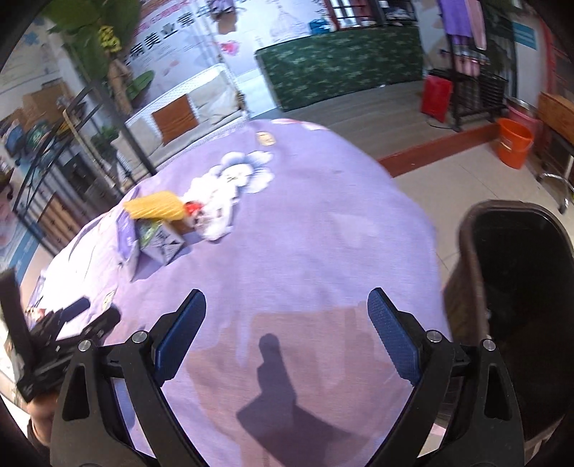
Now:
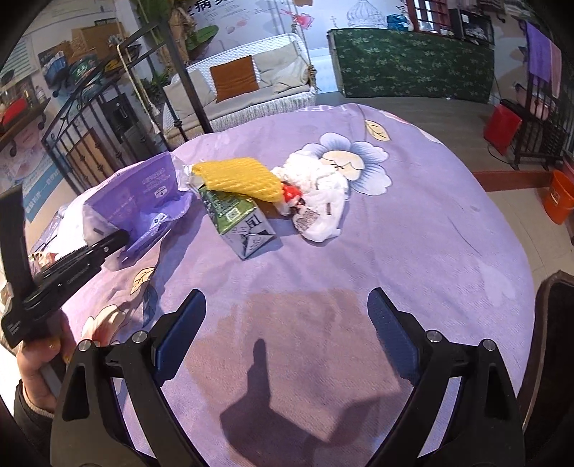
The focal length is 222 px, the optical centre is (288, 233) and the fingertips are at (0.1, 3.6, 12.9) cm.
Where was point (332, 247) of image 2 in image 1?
[224, 241]
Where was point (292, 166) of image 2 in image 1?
[194, 188]
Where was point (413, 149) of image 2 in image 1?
[294, 143]
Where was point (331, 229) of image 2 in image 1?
[222, 227]
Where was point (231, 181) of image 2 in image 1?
[145, 210]
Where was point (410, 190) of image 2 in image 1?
[287, 177]
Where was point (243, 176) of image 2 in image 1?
[155, 205]
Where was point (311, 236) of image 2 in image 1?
[207, 237]
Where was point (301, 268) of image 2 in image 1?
[201, 262]
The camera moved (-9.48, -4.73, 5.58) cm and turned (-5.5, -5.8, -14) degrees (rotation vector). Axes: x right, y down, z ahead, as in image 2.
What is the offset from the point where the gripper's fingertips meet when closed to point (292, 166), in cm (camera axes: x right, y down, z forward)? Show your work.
Same point in image 1: (194, 188)
Lens distortion: too large to triangulate
Estimated depth ≈ 27.3 cm
Right of the camera ≈ 0.5 cm
Down from the camera ≈ -8.4 cm
From the fingertips = (right, down, depth) - fingertips = (0.5, -8.4, 27.3) - (0.1, 3.6, 12.9) = (0.4, -12.0, 14.4) cm
Between the fingers? no
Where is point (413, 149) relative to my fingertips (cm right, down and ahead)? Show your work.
Same point in image 1: (294, 143)
Lens distortion: too large to triangulate
Estimated depth ≈ 25.9 cm
Right of the camera ≈ 17.4 cm
Down from the camera ≈ -11.6 cm
From the fingertips = (right, down, depth) - fingertips = (17.4, -11.6, 25.9) - (0.1, 3.6, 12.9) = (17.3, -15.2, 13.0) cm
Between the fingers? no
